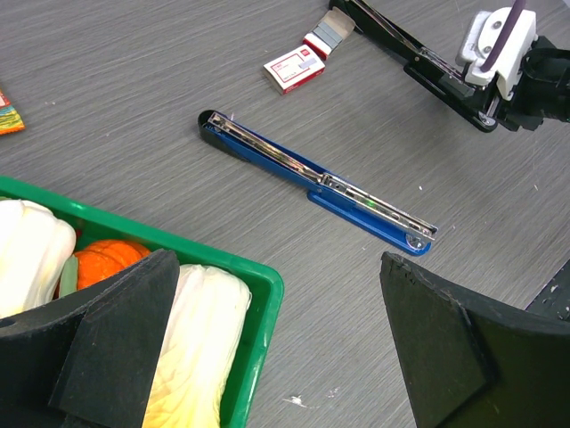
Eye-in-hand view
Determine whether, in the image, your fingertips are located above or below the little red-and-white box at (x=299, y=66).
The fingertips appear below the little red-and-white box at (x=299, y=66) in the image.

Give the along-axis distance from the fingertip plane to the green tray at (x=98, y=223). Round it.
0.09 m more.

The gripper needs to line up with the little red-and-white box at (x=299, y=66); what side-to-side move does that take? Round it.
Probably 0.02 m right.

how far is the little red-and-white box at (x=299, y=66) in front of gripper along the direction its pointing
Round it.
Approximately 0.32 m.

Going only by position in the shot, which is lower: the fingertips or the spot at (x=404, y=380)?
The spot at (x=404, y=380) is lower in the shot.

